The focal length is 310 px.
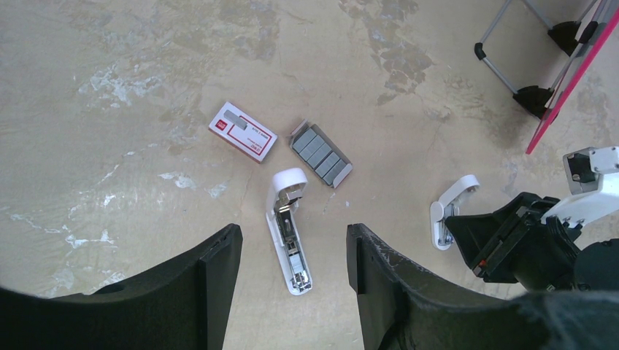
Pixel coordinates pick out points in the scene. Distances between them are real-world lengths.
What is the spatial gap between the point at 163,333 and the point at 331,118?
0.351m

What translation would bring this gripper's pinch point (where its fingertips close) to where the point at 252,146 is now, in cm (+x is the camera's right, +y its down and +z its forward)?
(-6.1, -6.0, 20.0)

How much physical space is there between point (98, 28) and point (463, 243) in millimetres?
469

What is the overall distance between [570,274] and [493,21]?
416mm

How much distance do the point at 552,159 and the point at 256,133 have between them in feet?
1.581

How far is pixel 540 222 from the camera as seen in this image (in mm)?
285

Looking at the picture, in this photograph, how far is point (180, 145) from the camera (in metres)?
0.341

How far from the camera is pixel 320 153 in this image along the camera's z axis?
0.381 metres

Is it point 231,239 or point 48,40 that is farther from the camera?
point 48,40

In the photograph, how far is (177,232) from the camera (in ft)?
1.089

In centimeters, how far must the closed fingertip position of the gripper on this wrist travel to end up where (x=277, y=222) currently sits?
19.2

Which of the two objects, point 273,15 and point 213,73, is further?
point 273,15

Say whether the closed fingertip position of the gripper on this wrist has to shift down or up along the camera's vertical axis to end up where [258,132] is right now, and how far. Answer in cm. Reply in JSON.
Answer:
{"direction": "up", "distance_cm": 7.6}

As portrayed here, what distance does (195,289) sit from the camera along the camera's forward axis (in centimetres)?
8.7

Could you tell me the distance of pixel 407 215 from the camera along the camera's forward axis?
1.370ft

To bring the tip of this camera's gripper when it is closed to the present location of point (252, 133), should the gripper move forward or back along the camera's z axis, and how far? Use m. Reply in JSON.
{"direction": "forward", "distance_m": 0.201}

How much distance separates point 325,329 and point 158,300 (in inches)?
13.55

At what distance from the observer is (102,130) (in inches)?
12.58

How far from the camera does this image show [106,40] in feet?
1.076

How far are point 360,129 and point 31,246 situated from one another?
371 mm

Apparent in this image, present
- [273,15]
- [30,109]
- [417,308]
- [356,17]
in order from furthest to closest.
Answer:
[356,17] → [273,15] → [30,109] → [417,308]

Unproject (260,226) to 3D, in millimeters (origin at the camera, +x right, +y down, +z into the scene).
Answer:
(-62, 55, 359)

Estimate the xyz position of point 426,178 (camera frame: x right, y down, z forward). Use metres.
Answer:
(0.155, 0.000, 0.432)

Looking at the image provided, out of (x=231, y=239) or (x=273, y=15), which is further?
(x=273, y=15)

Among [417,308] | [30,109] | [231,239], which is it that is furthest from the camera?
[30,109]

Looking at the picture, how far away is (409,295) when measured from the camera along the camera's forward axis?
0.069 metres

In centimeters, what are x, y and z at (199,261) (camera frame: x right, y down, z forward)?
(-3.5, 2.5, 9.4)
